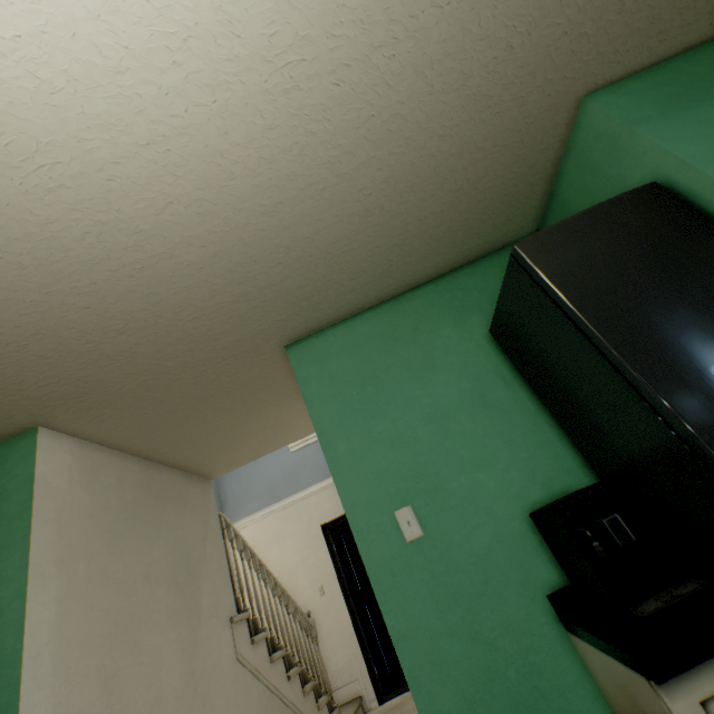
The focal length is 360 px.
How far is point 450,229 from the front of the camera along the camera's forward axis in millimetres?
1835

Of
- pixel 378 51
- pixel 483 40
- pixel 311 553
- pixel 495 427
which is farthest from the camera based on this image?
pixel 311 553

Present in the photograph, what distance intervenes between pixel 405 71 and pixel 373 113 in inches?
5.9

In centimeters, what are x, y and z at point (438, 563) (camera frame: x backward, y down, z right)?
(-145, 84, 33)

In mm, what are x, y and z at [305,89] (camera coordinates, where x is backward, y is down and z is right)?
(-1092, -817, -159)

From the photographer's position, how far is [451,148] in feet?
4.78

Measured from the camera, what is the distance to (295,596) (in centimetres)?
504

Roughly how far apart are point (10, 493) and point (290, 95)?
209 centimetres

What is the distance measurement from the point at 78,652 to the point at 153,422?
1082 mm

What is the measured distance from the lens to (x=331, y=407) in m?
1.85

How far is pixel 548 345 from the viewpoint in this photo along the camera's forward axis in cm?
137

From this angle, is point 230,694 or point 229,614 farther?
point 229,614

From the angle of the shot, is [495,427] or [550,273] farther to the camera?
[495,427]

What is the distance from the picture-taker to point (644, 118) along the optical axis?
1.38m

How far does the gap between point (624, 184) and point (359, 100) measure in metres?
1.16

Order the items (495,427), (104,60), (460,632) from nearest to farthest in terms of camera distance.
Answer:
1. (104,60)
2. (460,632)
3. (495,427)

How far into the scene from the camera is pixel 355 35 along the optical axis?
3.38 feet

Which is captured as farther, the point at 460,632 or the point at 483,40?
the point at 460,632

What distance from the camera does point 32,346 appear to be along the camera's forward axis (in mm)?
1434

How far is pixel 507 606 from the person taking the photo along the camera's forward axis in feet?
4.42

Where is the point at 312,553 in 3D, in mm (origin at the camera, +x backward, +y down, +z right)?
(-5254, 2898, -649)

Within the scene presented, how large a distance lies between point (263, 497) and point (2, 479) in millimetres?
4405

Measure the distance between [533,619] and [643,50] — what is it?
2265mm
